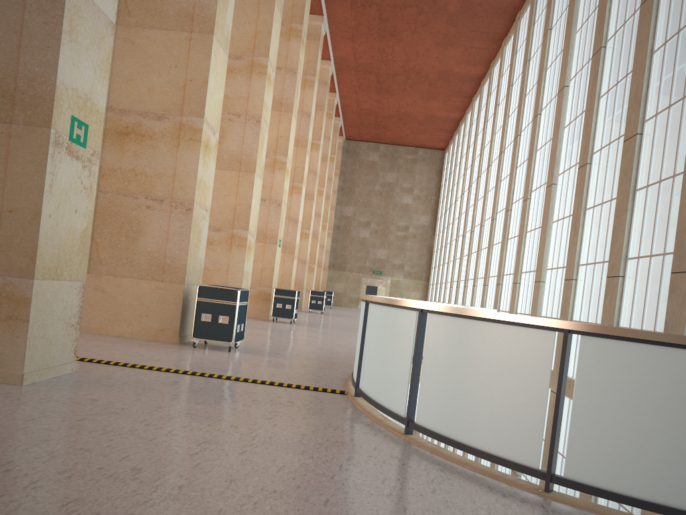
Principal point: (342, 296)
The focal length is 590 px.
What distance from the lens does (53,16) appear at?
8.03 metres

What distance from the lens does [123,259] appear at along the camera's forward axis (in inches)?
581

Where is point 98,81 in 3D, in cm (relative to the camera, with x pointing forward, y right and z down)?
(919, -378, -333)

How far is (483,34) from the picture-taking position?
112ft

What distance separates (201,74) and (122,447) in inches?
442

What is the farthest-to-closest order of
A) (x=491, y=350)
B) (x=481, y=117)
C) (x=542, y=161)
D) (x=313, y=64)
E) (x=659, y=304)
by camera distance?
(x=481, y=117), (x=313, y=64), (x=542, y=161), (x=659, y=304), (x=491, y=350)

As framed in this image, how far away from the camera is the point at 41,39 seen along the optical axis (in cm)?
804

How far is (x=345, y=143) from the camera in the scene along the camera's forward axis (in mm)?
61574

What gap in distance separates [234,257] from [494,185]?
17.6 meters

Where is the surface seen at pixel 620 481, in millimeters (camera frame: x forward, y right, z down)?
(5612, 2622, 1753)

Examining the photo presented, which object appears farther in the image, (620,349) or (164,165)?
(164,165)

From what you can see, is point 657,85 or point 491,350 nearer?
point 491,350

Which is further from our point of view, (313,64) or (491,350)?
(313,64)

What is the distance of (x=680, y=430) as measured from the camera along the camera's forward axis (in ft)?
17.6

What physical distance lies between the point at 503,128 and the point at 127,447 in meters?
29.6

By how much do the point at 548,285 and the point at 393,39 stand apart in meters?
22.1

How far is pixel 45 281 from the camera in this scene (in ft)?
27.4

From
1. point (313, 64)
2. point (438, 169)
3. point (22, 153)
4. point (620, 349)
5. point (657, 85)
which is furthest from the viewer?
point (438, 169)

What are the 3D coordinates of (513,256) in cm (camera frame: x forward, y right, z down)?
(2639, 759, -177)

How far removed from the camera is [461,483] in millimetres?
6047

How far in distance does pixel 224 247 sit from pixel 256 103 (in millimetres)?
5247

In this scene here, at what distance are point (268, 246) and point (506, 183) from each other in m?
12.3

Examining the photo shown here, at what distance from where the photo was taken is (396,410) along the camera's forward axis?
26.8 feet
